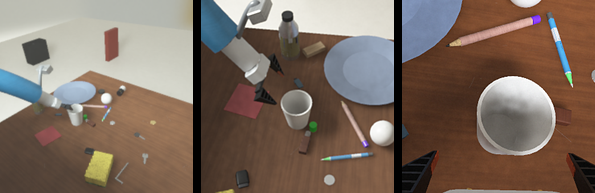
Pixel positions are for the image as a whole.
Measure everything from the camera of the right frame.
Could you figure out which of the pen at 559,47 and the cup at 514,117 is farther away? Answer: The pen
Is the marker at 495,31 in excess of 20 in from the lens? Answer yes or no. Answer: No
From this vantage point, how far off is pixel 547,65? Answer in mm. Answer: 331 mm
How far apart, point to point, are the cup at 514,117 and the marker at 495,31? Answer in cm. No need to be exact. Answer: 12 cm
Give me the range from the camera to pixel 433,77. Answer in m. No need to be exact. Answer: 0.29 m
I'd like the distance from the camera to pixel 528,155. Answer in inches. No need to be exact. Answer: 11 in
